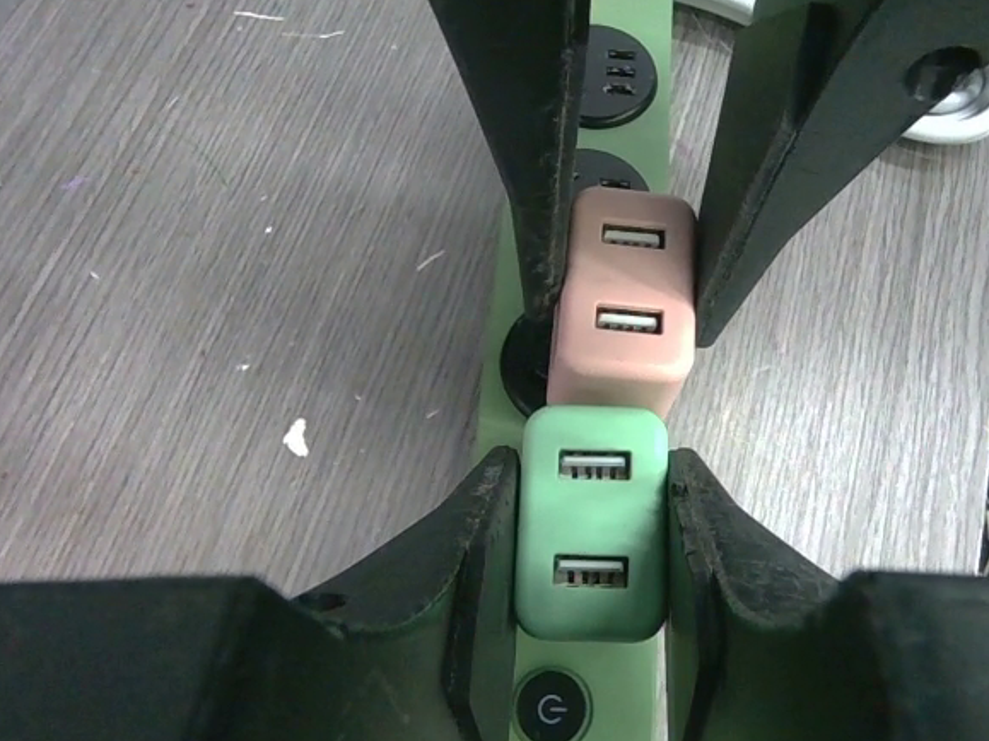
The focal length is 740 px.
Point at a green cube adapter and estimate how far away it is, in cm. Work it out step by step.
Position in the image: (596, 449)
Endpoints: (589, 641), (592, 407)
Size in the image = sqrt((592 - 589)^2 + (641 - 407)^2) = 234 px
Physical size ≈ 3.9 cm
Depth = focal length * physical size / size in the image = 740 * 3.9 / 234 = 12.3 cm
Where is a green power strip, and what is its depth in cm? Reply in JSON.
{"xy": [617, 668], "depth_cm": 15.8}
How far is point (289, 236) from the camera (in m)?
0.224
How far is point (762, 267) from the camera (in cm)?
12.6
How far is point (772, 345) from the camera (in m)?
0.221
